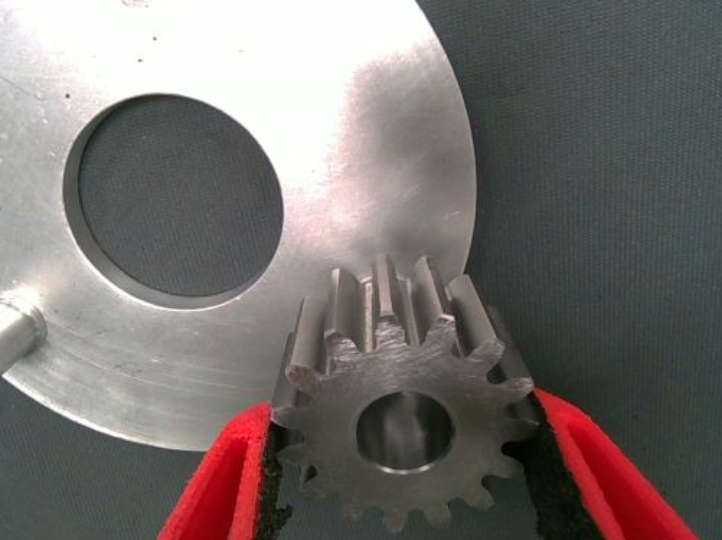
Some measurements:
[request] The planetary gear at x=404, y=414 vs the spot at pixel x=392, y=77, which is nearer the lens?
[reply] the planetary gear at x=404, y=414
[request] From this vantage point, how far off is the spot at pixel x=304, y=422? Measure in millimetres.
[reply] 84 millimetres
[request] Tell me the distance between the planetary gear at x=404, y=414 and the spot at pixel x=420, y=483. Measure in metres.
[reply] 0.011 metres
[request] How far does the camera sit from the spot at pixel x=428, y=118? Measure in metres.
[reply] 0.120 metres
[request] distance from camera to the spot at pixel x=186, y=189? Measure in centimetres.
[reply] 13.1 centimetres
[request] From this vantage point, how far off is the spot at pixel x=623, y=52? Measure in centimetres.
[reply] 12.2 centimetres
